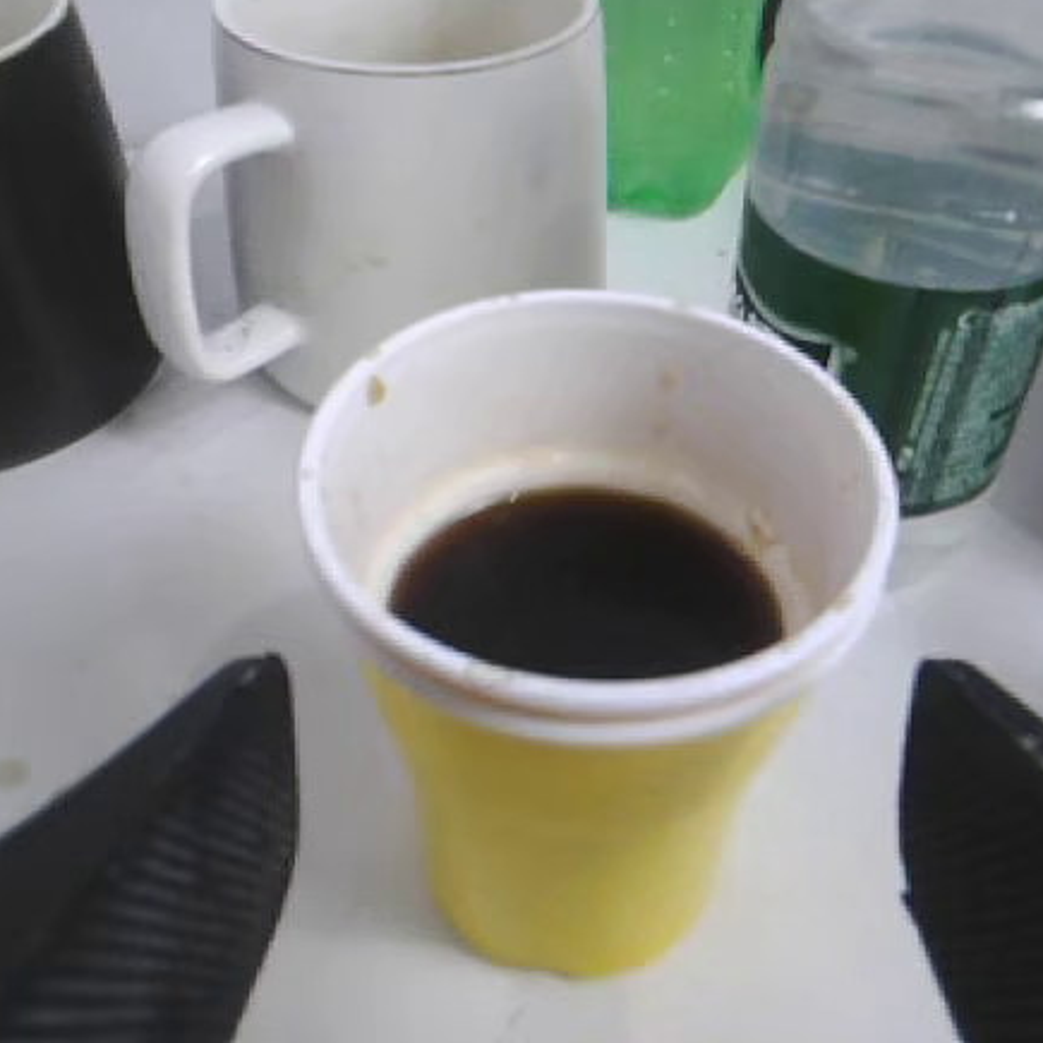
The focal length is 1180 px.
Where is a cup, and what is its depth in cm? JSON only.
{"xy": [569, 830], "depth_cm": 14.1}
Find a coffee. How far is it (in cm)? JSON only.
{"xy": [581, 583], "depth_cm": 16.2}
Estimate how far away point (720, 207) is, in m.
0.36
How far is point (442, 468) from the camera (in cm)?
16.8
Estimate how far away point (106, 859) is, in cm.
7.8
